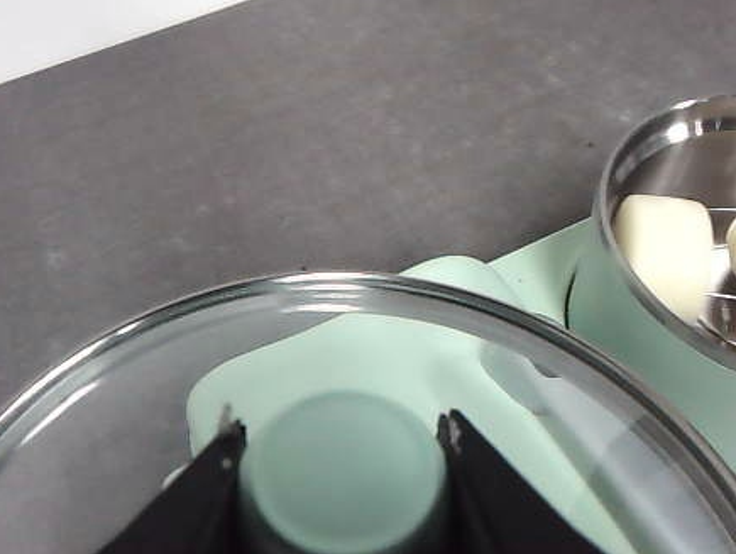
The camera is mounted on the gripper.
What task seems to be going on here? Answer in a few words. Moving a lid on or off a cooking pot
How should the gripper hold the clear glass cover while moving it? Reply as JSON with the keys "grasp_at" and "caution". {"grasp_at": "the green knob in the middle", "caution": "keep it level and avoid knocking the glass rim against anything"}
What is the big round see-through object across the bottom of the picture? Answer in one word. Lid
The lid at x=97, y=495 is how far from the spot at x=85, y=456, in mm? about 8 millimeters
